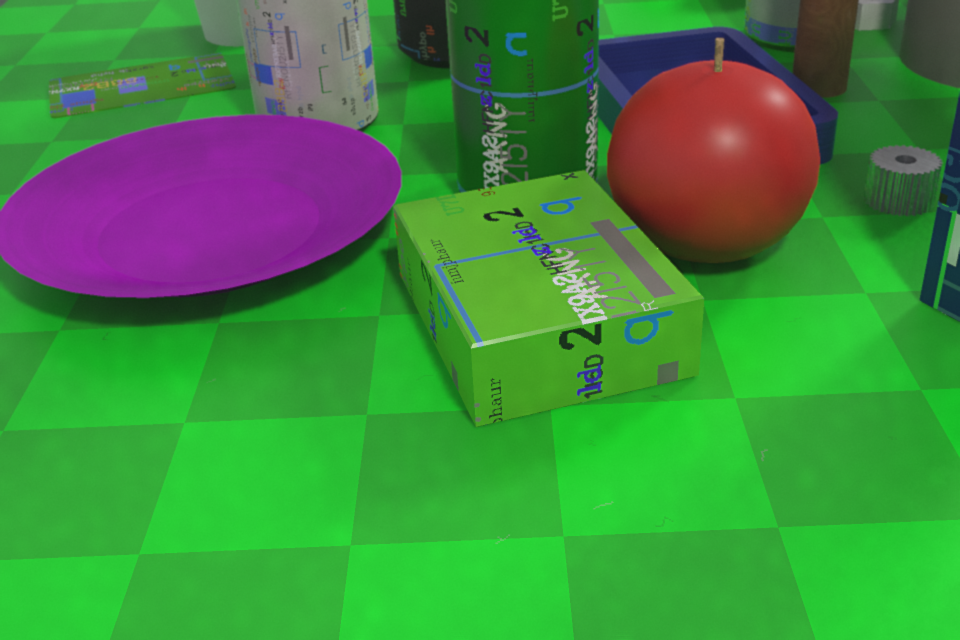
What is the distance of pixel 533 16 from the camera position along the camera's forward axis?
0.364 metres

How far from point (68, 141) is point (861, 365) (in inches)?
13.74

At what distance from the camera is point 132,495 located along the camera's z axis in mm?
291

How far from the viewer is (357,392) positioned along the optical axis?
32.4 cm

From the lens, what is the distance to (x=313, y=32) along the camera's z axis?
1.457 ft

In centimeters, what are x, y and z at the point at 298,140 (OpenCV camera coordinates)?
(-7.2, -7.2, 44.6)

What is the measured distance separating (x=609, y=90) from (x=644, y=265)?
0.531ft

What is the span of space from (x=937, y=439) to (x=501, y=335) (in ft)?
0.387

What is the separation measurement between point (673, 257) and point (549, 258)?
69 millimetres

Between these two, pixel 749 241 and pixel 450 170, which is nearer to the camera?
pixel 749 241

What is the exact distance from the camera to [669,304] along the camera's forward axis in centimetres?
30.5

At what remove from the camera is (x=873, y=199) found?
40.2 cm

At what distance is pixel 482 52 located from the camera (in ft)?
1.230

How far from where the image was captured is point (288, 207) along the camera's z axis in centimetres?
41.8

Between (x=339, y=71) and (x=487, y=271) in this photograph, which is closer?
(x=487, y=271)

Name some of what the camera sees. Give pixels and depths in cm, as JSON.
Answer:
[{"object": "gear", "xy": [902, 180], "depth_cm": 39.1}, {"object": "card", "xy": [138, 85], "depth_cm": 54.4}]

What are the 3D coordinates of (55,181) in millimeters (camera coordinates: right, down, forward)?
(-160, -52, 420)

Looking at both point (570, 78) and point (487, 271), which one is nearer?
point (487, 271)
